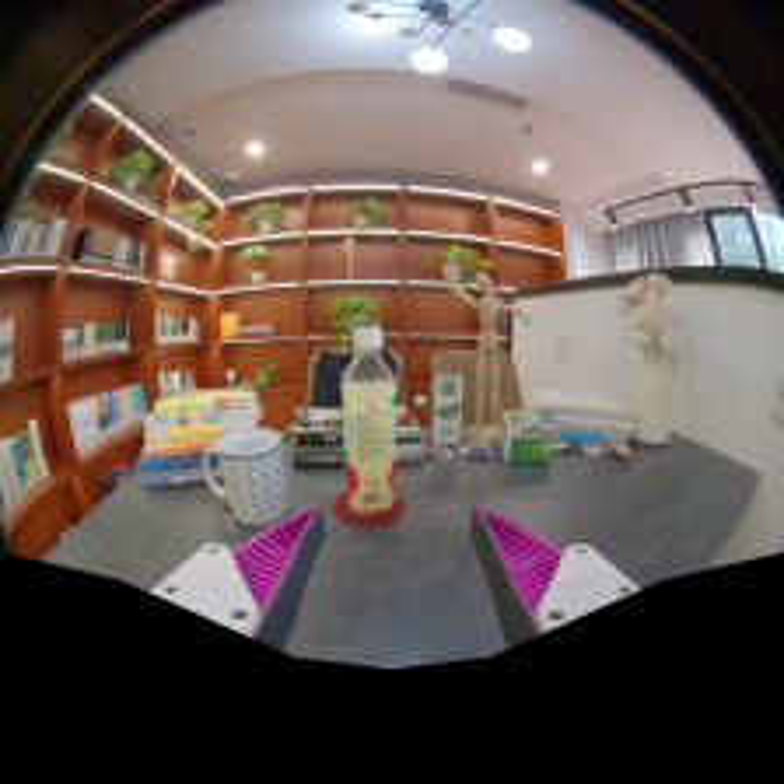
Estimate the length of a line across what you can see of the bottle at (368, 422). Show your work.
True size ≈ 5.4 cm
Edge pixels: (343, 424), (392, 422)
Apparent size = √((392 − 343)² + (424 − 422)²) = 49 px
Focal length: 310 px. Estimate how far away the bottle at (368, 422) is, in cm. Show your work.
Distance from the camera = focal length × true size ÷ apparent size = 310 × 5.4 ÷ 49 = 34.2 cm
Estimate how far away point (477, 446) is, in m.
0.567
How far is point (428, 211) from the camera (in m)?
2.425
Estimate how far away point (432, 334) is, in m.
2.516
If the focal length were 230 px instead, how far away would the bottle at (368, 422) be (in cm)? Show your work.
Distance from the camera = focal length × true size ÷ apparent size = 230 × 5.4 ÷ 49 = 25.3 cm
